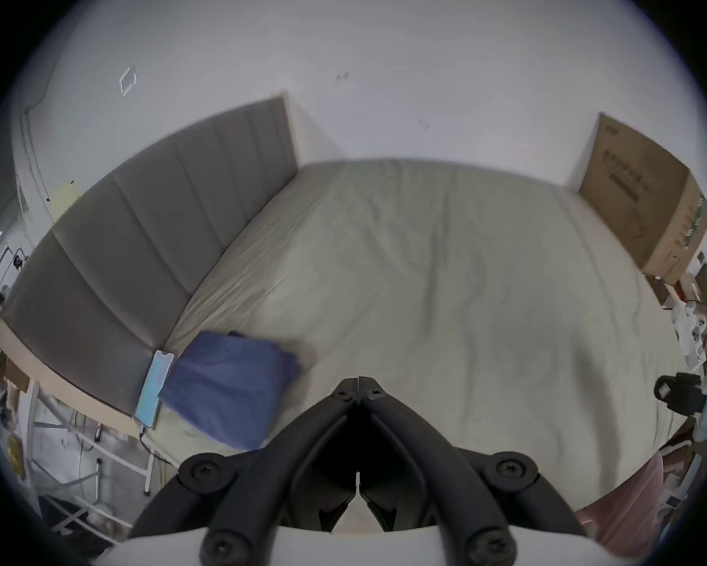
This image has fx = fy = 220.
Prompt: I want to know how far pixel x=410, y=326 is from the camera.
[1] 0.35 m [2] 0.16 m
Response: [1] 0.35 m

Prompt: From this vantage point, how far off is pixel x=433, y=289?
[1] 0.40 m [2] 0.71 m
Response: [1] 0.40 m

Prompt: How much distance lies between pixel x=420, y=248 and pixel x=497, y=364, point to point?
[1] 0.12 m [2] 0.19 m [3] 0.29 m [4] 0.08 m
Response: [3] 0.29 m

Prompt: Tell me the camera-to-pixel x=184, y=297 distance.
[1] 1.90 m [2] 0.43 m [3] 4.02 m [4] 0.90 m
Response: [2] 0.43 m

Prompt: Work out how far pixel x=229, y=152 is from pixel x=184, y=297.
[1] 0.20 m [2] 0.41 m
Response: [2] 0.41 m

